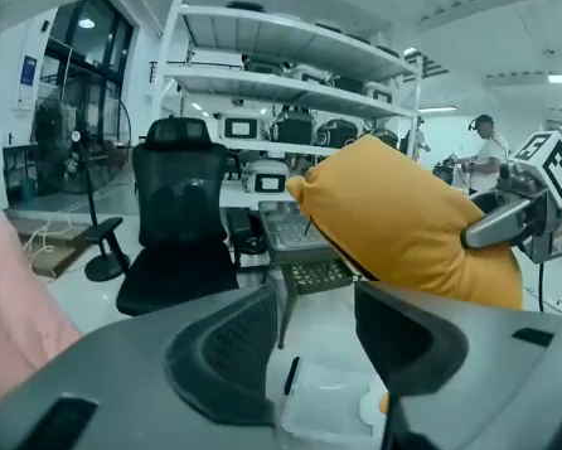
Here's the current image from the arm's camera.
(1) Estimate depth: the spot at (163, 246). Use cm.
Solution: That's 99 cm.
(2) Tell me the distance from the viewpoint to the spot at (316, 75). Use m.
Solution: Roughly 1.17 m.
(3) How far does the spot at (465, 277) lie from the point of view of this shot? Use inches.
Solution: Approximately 6 in.
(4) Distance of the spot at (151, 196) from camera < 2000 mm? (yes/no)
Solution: yes
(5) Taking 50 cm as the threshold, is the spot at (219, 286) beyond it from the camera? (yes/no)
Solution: yes
